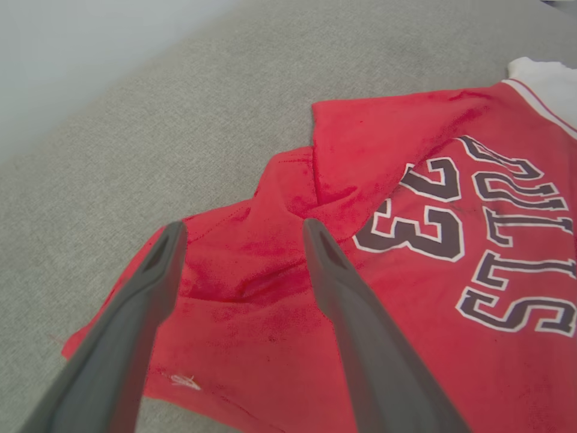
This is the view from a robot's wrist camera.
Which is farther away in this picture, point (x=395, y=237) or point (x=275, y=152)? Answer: point (x=275, y=152)
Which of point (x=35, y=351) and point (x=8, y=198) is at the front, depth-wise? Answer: point (x=35, y=351)
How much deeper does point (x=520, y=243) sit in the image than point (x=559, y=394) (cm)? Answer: 5.1 cm
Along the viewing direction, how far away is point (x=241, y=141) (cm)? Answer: 25.7 cm
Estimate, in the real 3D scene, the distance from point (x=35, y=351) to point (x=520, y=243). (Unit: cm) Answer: 34.0 cm
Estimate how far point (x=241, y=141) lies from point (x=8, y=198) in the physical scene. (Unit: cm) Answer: 21.6 cm
